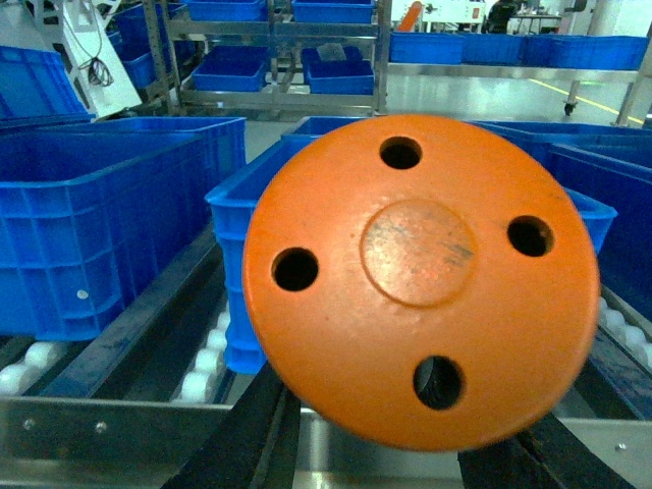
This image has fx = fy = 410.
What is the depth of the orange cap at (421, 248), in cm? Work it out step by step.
Physical size ≈ 6.2 cm
Edges: (421, 116), (421, 449)
Size in pixels = 449 - 116 = 333 px
Depth = focal length * physical size / size in pixels = 410 * 6.2 / 333 = 7.6 cm
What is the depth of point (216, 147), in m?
0.867
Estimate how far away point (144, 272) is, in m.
0.492
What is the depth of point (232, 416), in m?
0.076
